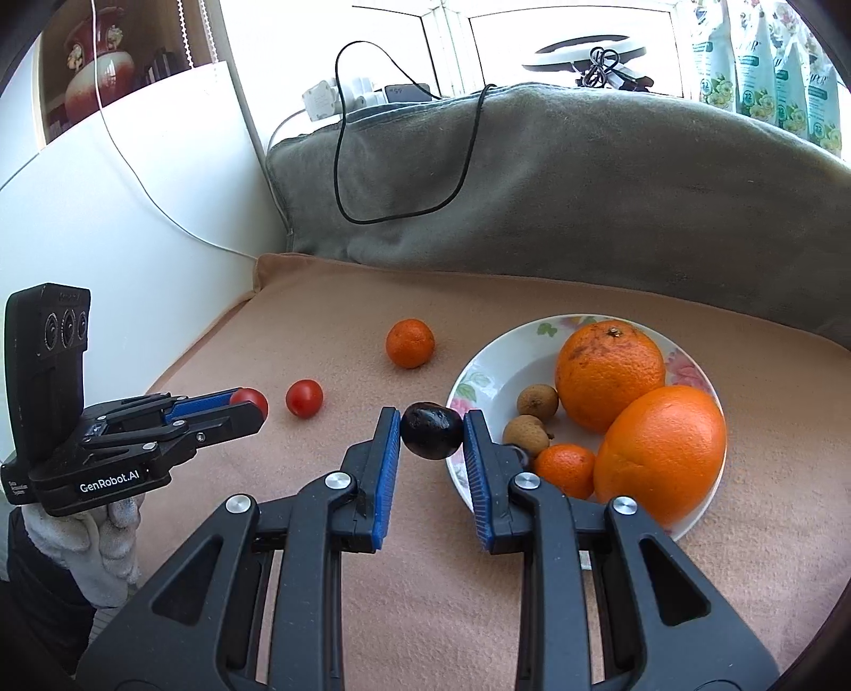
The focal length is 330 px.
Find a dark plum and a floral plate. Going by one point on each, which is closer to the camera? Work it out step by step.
Dark plum: at (432, 431), depth ≈ 11.5 cm
Floral plate: at (479, 373), depth ≈ 21.7 cm
Depths: 11.5 < 21.7
Answer: dark plum
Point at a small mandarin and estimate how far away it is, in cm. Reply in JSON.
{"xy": [564, 469], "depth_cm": 14.2}
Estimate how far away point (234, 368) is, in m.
0.33
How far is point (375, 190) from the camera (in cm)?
32.3
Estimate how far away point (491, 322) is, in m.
0.29
